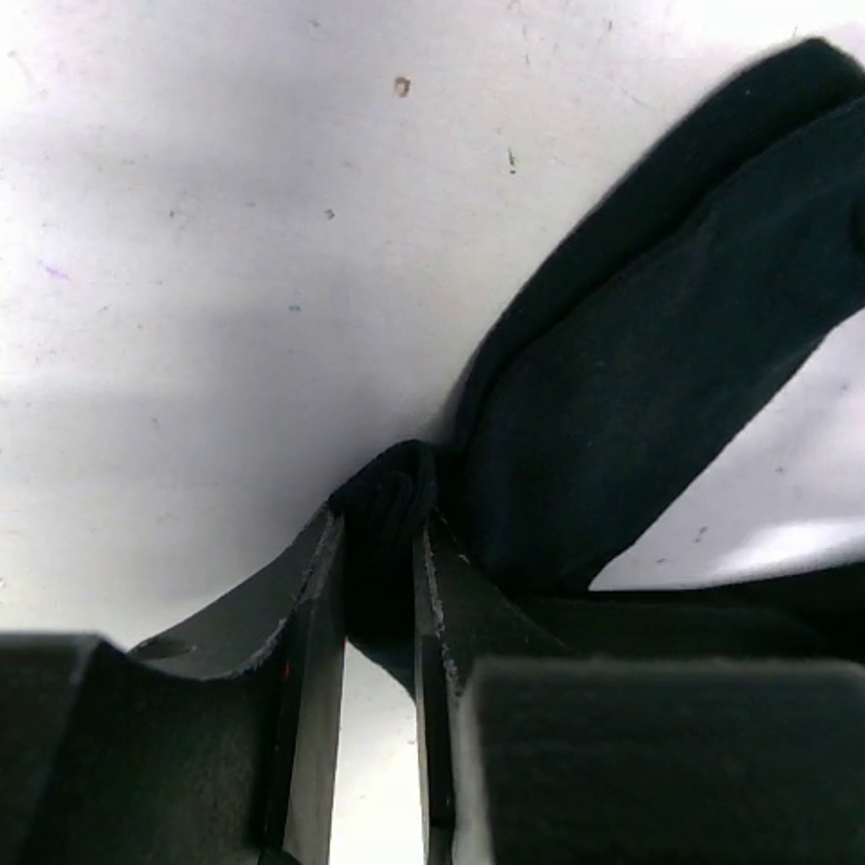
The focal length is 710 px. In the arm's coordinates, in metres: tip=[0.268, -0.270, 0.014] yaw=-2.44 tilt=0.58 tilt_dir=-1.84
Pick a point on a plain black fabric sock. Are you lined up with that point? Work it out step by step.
Plain black fabric sock: pixel (808, 80)
Where the gripper would land: (383, 520)
Offset right in the picture ~ 0.096 m
Offset up in the picture ~ 0.080 m
Picture right, in the arm's axes = (cos(yaw), sin(yaw)) = (cos(-2.44), sin(-2.44)) = (-0.764, -0.645)
Picture up, in the arm's axes = (-sin(yaw), cos(yaw)) = (0.645, -0.764)
Move = offset right * picture right + offset up * picture up = 0.096 * (-0.764, -0.645) + 0.080 * (0.645, -0.764) = (-0.022, -0.123) m
Goal = tip + move = (0.268, -0.270) + (-0.022, -0.123) = (0.246, -0.393) m
Length of the move = sqrt((-0.022)**2 + (-0.123)**2) = 0.125 m
Lined up (within 0.02 m)? 0.125 >= 0.02, so no
